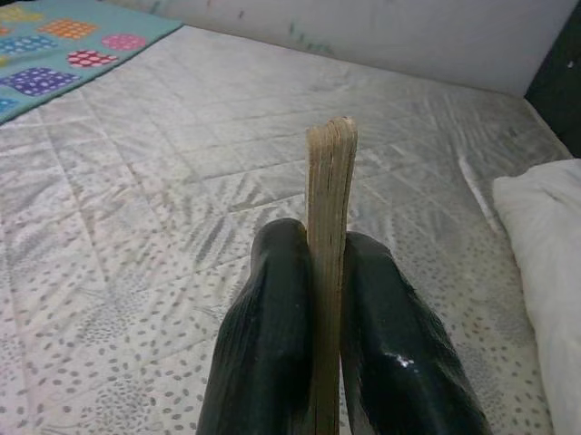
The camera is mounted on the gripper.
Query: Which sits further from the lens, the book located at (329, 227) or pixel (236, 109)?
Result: Pixel (236, 109)
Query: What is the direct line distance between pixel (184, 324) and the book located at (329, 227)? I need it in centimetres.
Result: About 39.8 centimeters
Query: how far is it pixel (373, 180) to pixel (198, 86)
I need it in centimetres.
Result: About 51.8 centimeters
